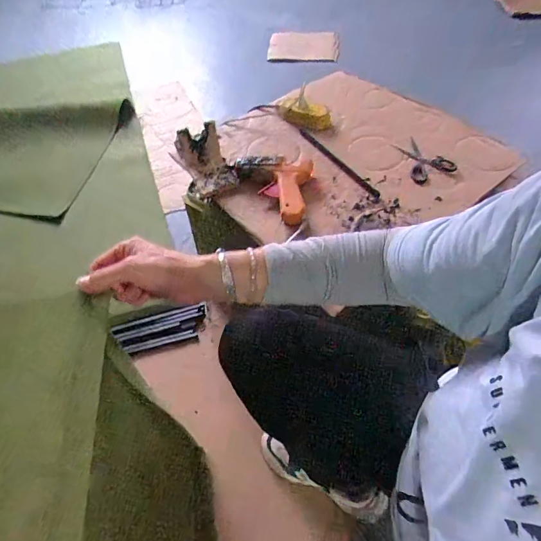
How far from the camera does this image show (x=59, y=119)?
4.279 feet

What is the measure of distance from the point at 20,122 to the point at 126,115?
0.33 meters

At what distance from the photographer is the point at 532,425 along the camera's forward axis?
9.82 inches

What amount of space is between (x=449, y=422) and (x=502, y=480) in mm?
68

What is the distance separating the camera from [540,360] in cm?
24.5

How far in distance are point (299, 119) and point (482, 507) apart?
760 mm

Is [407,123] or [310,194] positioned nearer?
[310,194]

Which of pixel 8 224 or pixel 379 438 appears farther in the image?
pixel 8 224

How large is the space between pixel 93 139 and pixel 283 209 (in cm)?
96.1

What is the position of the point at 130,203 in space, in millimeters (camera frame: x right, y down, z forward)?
(-523, -250, 1452)

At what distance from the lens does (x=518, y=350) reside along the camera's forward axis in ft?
0.87

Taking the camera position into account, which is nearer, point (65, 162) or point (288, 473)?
point (288, 473)

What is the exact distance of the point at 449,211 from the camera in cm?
72.2

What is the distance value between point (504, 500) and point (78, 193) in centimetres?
145.9

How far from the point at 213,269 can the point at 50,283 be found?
1.28 m

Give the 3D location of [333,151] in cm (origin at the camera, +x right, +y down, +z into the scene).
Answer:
(13.2, -24.9, 81.4)

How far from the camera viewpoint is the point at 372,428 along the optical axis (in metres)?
0.54

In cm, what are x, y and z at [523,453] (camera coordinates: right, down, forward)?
(16.6, 12.0, 25.6)

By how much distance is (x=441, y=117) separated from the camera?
877 mm

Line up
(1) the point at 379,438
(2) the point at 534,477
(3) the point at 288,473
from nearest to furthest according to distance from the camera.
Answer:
(2) the point at 534,477, (1) the point at 379,438, (3) the point at 288,473

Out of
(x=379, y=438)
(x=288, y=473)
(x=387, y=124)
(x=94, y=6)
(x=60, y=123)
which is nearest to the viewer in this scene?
(x=379, y=438)

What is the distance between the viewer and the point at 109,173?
4.567 ft

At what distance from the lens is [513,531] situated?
0.26 meters
